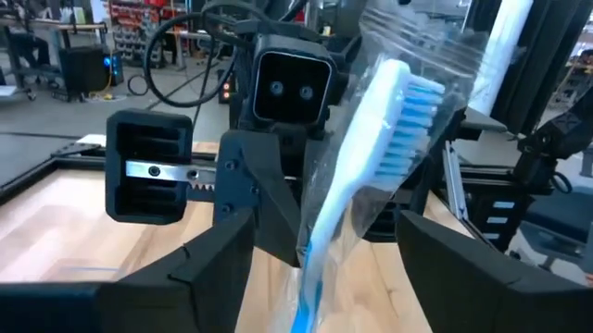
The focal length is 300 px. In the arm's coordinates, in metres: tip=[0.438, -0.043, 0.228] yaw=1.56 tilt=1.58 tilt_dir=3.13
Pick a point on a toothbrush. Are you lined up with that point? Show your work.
Toothbrush: pixel (385, 137)
Where the gripper would land if it went straight down: below the image
Offset right in the image ~ 0.010 m
Offset up in the image ~ -0.014 m (as if seen from straight overhead; perspective puts the point's pixel above the landing spot)
Image right, in the arm's axes = (cos(yaw), sin(yaw)) = (cos(1.56), sin(1.56)) = (0.011, 1.000)
Image up, in the arm's axes = (-sin(yaw), cos(yaw)) = (-1.000, 0.011)
Move = offset right * image right + offset up * image up = 0.010 * (0.011, 1.000) + (-0.014) * (-1.000, 0.011) = (0.014, 0.010) m
Goal = tip + move = (0.438, -0.043) + (0.014, 0.010) = (0.452, -0.033) m
Length of the move = sqrt(0.014**2 + 0.010**2) = 0.017 m
Lined up (within 0.02 m)? 0.017 < 0.02, so yes
